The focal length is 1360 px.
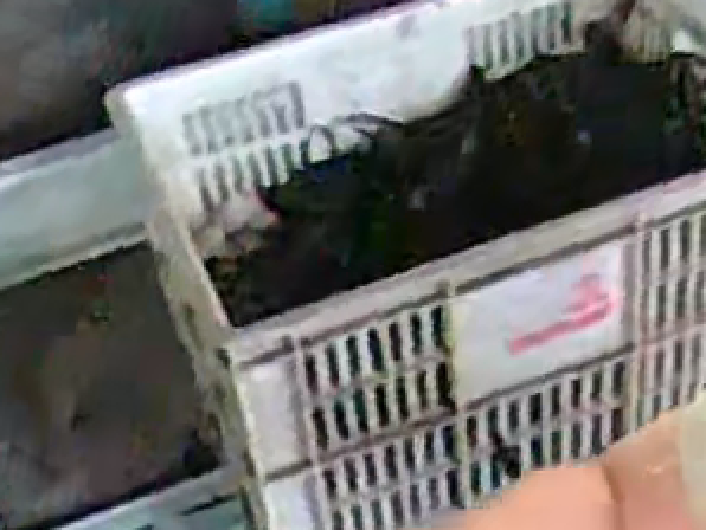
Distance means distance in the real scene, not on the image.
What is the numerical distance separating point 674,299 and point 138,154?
0.504 m

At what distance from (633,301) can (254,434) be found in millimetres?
317

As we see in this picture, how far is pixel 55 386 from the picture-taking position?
1.414 metres

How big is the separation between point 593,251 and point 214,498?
46.5cm

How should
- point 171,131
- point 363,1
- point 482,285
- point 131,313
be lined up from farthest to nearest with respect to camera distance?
point 363,1
point 131,313
point 171,131
point 482,285

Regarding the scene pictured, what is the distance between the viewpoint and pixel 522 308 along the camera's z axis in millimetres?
1056

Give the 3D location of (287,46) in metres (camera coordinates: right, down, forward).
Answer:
(-0.059, -0.200, 1.234)

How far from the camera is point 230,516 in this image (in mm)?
1280

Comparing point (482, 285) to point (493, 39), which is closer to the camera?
point (482, 285)

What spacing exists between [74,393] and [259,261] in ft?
0.782

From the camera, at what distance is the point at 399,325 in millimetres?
1010

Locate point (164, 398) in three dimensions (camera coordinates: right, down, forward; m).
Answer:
(-0.201, 0.143, 1.459)

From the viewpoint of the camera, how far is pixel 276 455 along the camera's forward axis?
1059 millimetres

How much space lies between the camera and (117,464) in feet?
4.826

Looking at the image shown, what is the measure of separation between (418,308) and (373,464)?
17.1 centimetres

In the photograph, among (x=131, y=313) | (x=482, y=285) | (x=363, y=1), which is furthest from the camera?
(x=363, y=1)

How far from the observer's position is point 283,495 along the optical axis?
3.578 ft

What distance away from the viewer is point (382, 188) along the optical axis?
1.397 meters

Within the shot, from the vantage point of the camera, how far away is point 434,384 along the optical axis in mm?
1078

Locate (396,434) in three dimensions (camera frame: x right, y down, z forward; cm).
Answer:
(3.5, 13.5, 109.7)

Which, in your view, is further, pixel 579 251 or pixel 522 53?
pixel 522 53

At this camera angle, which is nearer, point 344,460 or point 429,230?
point 344,460

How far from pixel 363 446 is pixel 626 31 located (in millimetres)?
499
